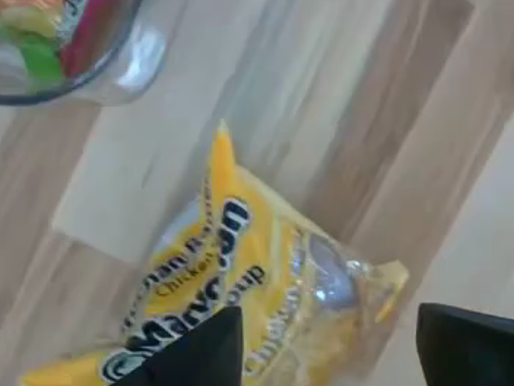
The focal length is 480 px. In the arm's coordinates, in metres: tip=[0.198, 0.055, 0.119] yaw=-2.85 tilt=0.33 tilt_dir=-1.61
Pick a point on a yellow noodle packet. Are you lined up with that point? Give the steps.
Yellow noodle packet: pixel (270, 303)
Where the gripper would land: (292, 290)
Error right in the image ≈ -0.008 m
Error up in the image ≈ -0.005 m
Image right, in the arm's axes = (cos(yaw), sin(yaw)) = (cos(-2.85), sin(-2.85)) = (-0.958, -0.287)
Image up, in the arm's axes = (-sin(yaw), cos(yaw)) = (0.287, -0.958)
Move = error right × image right + error up × image up = -0.008 × (-0.958, -0.287) + (-0.005) × (0.287, -0.958) = (0.006, 0.007) m
Target = tip + move = (0.198, 0.055) + (0.006, 0.007) = (0.204, 0.062) m
Distance to move = √(0.006² + 0.007²) = 0.009 m
Lined up (within 0.02 m)? 0.009 < 0.02, so yes
